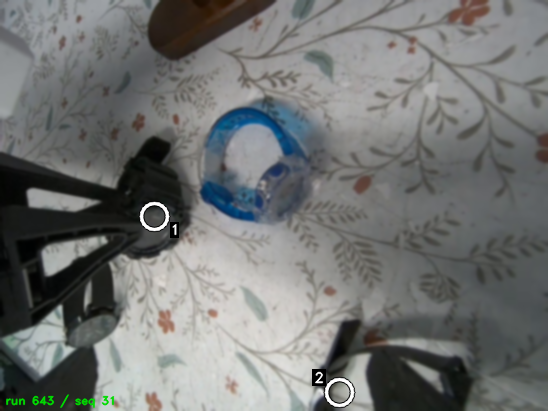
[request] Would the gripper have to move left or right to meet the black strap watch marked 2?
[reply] right
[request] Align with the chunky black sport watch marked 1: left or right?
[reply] left
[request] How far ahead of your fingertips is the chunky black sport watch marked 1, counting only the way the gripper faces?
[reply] approx. 111 mm
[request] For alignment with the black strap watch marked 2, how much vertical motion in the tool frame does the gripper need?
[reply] 72 mm down
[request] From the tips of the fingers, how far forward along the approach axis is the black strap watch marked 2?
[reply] approx. 35 mm
